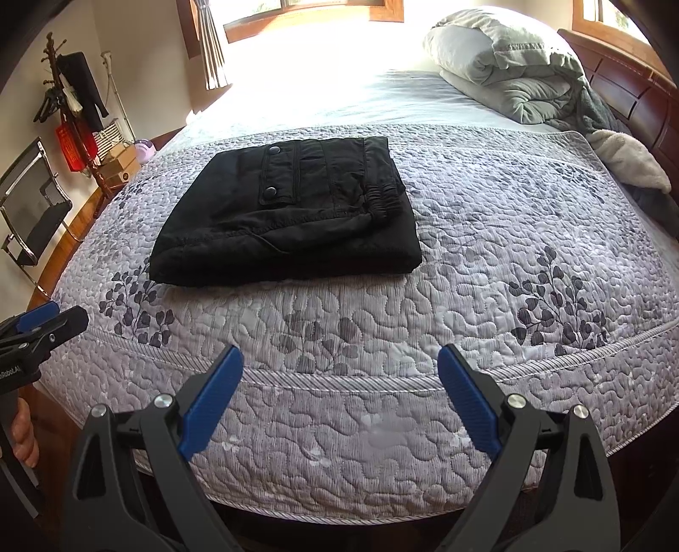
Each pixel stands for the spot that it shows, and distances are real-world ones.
Q1. Give an estimate of the distance between the spot at (296,403) and the spot at (263,91). Round it.
A1. About 53 inches

Q2. Tell me the distance between the camera and the spot at (338,288). Round it.
A2. About 12 inches

Q3. Which sits in front relative to the camera, the spot at (486,192) or the spot at (529,319)?
A3. The spot at (529,319)

